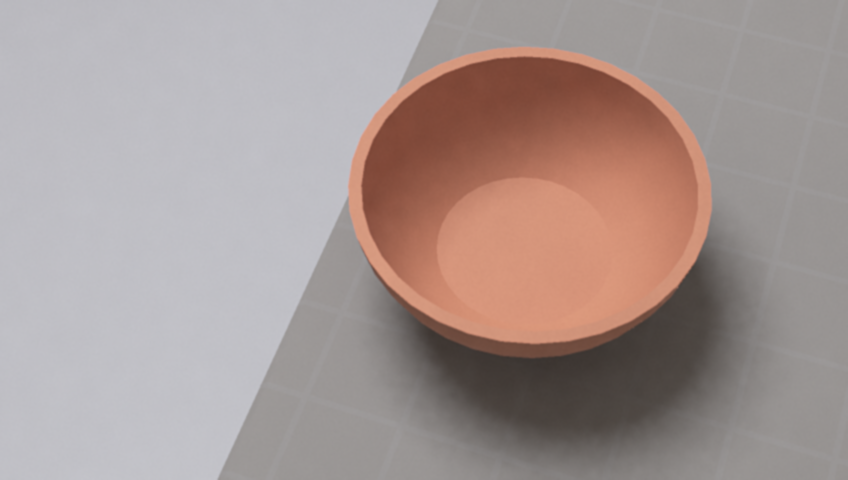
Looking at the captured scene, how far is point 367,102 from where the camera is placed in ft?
5.05

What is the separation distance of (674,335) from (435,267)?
5.9cm

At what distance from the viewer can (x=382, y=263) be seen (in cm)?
32.0

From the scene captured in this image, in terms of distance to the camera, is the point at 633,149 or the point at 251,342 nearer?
the point at 633,149

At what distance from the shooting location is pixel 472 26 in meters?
0.40

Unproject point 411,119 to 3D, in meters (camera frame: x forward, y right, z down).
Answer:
(0.351, -0.003, -0.029)

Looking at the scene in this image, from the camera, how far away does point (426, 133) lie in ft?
1.17

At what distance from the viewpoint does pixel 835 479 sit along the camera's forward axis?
323 millimetres

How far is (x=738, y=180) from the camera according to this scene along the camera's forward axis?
1.209ft

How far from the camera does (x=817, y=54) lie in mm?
391

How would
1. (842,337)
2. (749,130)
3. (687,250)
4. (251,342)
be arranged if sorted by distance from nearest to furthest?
1. (687,250)
2. (842,337)
3. (749,130)
4. (251,342)

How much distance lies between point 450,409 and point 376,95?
4.026 feet

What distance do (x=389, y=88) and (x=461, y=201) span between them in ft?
3.93

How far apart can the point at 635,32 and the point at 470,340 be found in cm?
12.4

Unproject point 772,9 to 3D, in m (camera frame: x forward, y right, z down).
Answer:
(0.400, 0.096, -0.064)

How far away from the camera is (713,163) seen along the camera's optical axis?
37.2cm

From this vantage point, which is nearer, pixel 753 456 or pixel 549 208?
pixel 753 456
